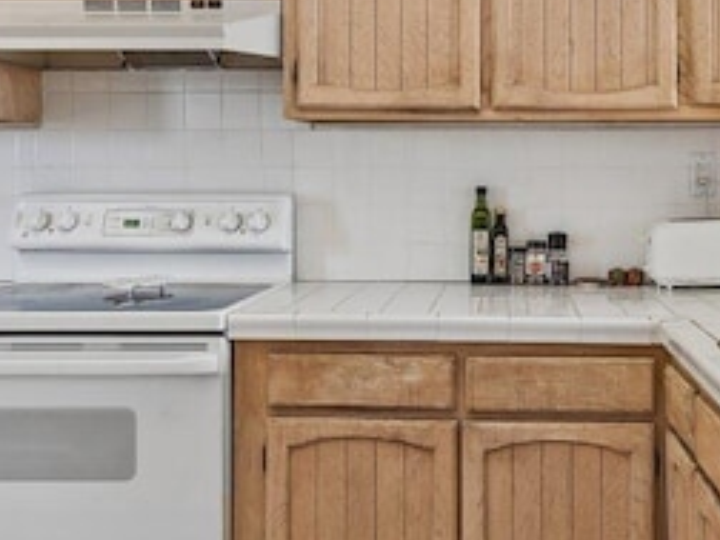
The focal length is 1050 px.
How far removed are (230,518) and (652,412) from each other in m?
0.96

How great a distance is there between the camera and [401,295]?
2.69 metres

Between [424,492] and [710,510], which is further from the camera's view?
[424,492]

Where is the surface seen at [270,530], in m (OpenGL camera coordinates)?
(-0.18, -0.57, -2.44)

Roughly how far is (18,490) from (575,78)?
1.57 m

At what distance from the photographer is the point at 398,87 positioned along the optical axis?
2629mm

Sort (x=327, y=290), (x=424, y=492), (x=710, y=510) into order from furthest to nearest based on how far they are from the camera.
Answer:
(x=327, y=290)
(x=424, y=492)
(x=710, y=510)

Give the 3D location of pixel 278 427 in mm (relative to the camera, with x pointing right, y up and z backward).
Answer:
(-168, -344, -2424)

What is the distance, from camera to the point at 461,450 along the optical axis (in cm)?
234

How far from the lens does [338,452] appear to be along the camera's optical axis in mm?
2404

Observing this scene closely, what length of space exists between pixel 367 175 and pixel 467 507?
105cm

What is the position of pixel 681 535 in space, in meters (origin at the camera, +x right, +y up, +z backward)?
(0.63, -0.53, -2.03)

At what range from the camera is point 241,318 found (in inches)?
95.1

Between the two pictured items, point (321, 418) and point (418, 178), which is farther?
point (418, 178)

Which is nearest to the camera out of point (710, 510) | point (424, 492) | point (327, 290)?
point (710, 510)

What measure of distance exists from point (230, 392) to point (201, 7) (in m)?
0.95

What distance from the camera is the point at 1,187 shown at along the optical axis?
3182 mm

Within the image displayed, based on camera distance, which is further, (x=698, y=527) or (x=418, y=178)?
(x=418, y=178)

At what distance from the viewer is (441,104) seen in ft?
8.57

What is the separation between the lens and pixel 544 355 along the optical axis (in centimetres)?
230

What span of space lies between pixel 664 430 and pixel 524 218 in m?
0.88

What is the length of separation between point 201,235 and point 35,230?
455 mm

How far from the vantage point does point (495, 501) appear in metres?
2.34
